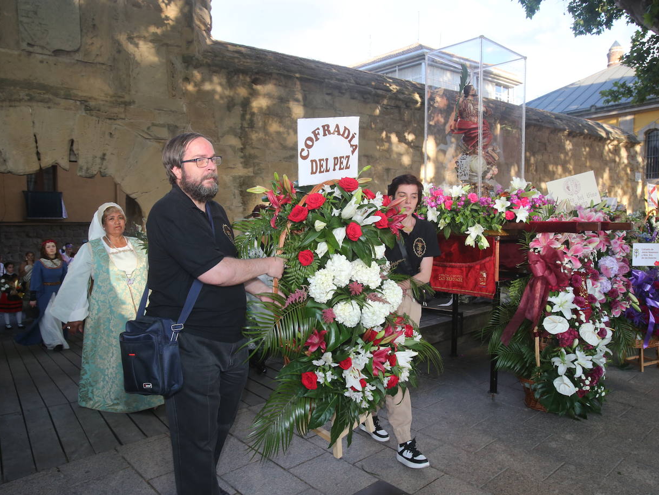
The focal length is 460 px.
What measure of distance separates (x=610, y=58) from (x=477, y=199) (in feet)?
116

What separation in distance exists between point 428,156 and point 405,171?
48cm

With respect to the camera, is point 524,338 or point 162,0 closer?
point 524,338

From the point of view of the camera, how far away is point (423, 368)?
5.44 meters

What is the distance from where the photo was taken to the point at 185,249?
213 cm

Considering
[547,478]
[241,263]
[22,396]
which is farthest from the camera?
[22,396]

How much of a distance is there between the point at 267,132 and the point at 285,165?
0.53m

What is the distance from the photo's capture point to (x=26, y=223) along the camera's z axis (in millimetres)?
14640

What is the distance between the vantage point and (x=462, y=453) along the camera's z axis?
3.39m

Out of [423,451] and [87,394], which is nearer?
[423,451]

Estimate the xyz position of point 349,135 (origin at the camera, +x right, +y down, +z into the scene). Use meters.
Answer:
(0.12, -0.68, 2.83)

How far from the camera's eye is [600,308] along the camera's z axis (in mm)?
4164

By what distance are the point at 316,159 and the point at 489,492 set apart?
232 cm

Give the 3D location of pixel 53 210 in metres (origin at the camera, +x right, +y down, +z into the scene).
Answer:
(-8.90, -1.19, 14.97)

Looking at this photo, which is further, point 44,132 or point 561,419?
point 44,132

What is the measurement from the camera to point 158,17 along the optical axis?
562 cm

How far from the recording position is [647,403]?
14.1ft

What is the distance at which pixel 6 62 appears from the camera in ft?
15.9

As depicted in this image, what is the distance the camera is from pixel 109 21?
5.34m

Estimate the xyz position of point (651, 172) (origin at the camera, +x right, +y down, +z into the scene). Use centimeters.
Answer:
(1772, -415, 2539)

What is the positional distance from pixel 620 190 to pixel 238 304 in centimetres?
1467

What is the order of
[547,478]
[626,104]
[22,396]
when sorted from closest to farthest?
[547,478] → [22,396] → [626,104]

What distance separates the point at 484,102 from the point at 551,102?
23962mm
